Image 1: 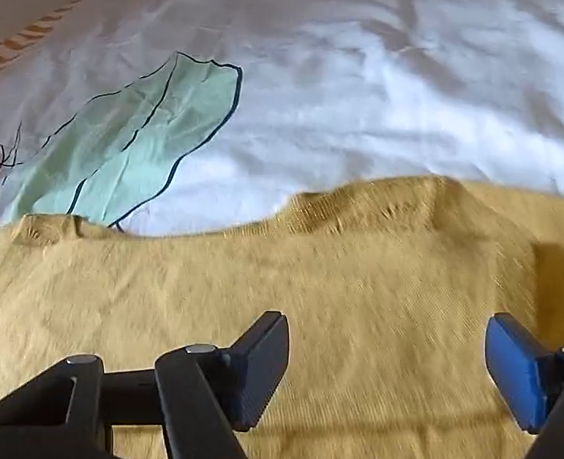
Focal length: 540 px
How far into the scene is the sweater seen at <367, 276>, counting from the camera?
~21.7 centimetres
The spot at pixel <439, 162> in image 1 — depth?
~26.8 centimetres
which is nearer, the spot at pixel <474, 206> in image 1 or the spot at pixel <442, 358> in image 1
the spot at pixel <442, 358> in image 1
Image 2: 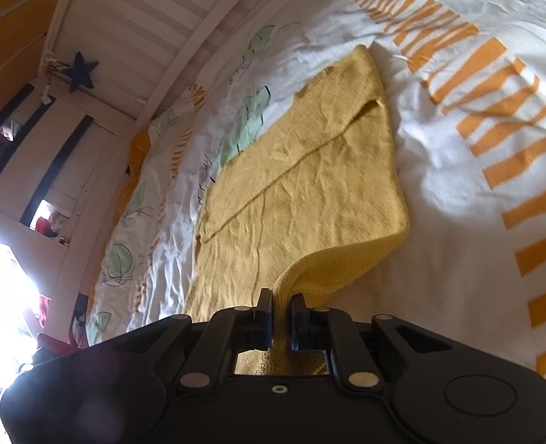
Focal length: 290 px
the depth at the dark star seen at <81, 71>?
~114.6 centimetres
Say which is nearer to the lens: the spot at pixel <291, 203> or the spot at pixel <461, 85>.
the spot at pixel <461, 85>
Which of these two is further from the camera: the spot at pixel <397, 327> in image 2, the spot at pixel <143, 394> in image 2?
the spot at pixel <397, 327> in image 2
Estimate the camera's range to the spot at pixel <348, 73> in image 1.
~36.1 centimetres
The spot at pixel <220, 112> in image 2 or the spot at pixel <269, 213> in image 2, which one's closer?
the spot at pixel <269, 213> in image 2
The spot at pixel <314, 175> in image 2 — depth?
~31.4 centimetres
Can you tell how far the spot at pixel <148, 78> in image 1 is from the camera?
~50.7 centimetres
